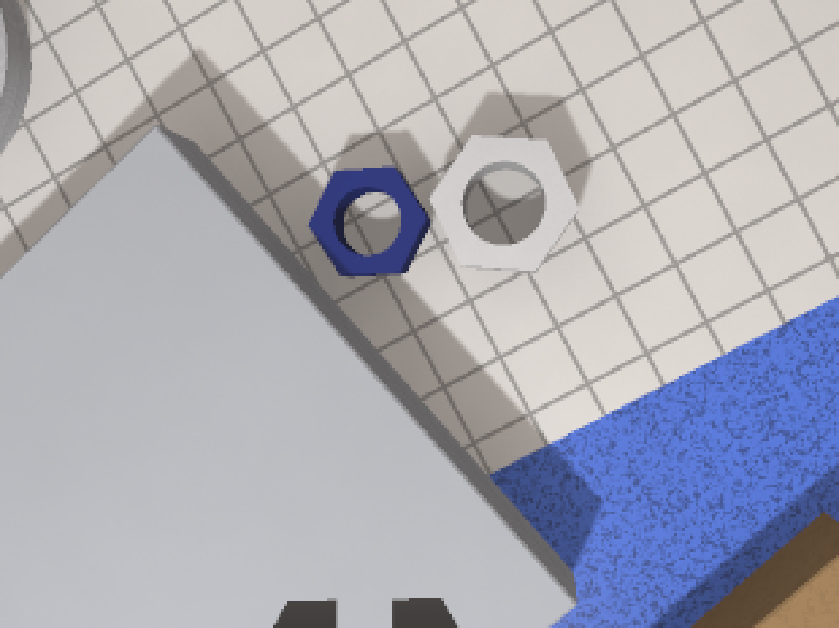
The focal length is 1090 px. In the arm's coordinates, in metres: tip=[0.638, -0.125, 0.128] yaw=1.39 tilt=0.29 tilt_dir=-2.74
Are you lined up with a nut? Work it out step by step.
Nut: at (504, 161)
Spot straight below the gripper: (475, 418)
Error right in the image ≈ 0.010 m
Error up in the image ≈ 0.079 m
Image right, in the arm's axes = (cos(yaw), sin(yaw)) = (cos(1.39), sin(1.39)) = (0.180, 0.984)
Image up, in the arm's axes = (-sin(yaw), cos(yaw)) = (-0.984, 0.180)
Move = error right × image right + error up × image up = 0.010 × (0.180, 0.984) + 0.079 × (-0.984, 0.180) = (-0.076, 0.024) m
Goal = tip + move = (0.638, -0.125) + (-0.076, 0.024) = (0.562, -0.101) m
Length of the move = √((-0.076)² + 0.024²) = 0.080 m
Lined up (within 0.02 m)? 0.080 ≥ 0.02, so no
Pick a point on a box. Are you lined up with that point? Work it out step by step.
Box: at (185, 477)
Spot straight below the gripper: (475, 418)
Error right in the image ≈ -0.084 m
Error up in the image ≈ -0.013 m
Image right, in the arm's axes = (cos(yaw), sin(yaw)) = (cos(1.39), sin(1.39)) = (0.180, 0.984)
Image up, in the arm's axes = (-sin(yaw), cos(yaw)) = (-0.984, 0.180)
Move = error right × image right + error up × image up = -0.084 × (0.180, 0.984) + (-0.013) × (-0.984, 0.180) = (-0.002, -0.085) m
Goal = tip + move = (0.638, -0.125) + (-0.002, -0.085) = (0.636, -0.210) m
Length of the move = √((-0.002)² + (-0.085)²) = 0.085 m
Lined up (within 0.02 m)? 0.085 ≥ 0.02, so no
